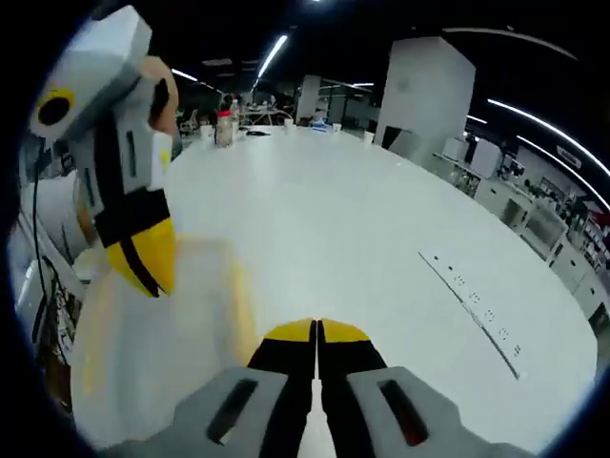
Q: Judging from the image, how far is the spot at (158, 306) from the spot at (195, 188) in inches? No need to be exact. Digits only.
A: 13
Q: Which is nearer to us in this shot, the spot at (351, 211) or the spot at (427, 80)?
A: spot at (351, 211)
Q: need distance the spot at (351, 211) to the spot at (335, 134)
Answer in inches. No need to be exact. Digits only.
A: 52
Q: Give the depth of the spot at (483, 240) relative to the camera. Answer in inches. No need to be exact. Digits only.
A: 16
Q: whether the spot at (335, 134) is farther from the viewer than the spot at (433, 372)
A: yes
Q: At what distance from the camera does the spot at (195, 188) appear in inches? No need to be exact. Digits only.
A: 17
Q: From the camera, how far is the spot at (158, 306) in inches? No need to be exact. Digits only.
A: 7
Q: Measure how far the spot at (427, 80) and the spot at (483, 240) are from each other. Answer in inches. No need to be exact. Digits only.
A: 117
